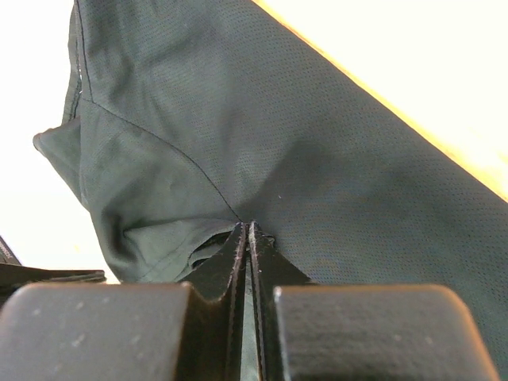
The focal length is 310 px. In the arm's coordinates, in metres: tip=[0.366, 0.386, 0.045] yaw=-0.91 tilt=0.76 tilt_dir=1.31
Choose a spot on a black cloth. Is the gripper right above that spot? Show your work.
Black cloth: at (214, 122)
Where the gripper would land: (270, 215)
Offset right in the picture ≈ -0.035 m
Offset up in the picture ≈ 0.048 m
Picture right, in the arm's axes = (cos(yaw), sin(yaw)) = (cos(-0.91), sin(-0.91)) = (0.614, -0.790)
Picture up, in the arm's axes = (-sin(yaw), cos(yaw)) = (0.790, 0.614)
Move = offset right * picture right + offset up * picture up = -0.035 * (0.614, -0.790) + 0.048 * (0.790, 0.614) = (0.016, 0.057) m
New position = tip + move = (0.366, 0.386) + (0.016, 0.057) = (0.382, 0.443) m
Distance to move = sqrt(0.016^2 + 0.057^2) = 0.059 m
Lined up (within 0.02 m)? 0.059 >= 0.02, so no
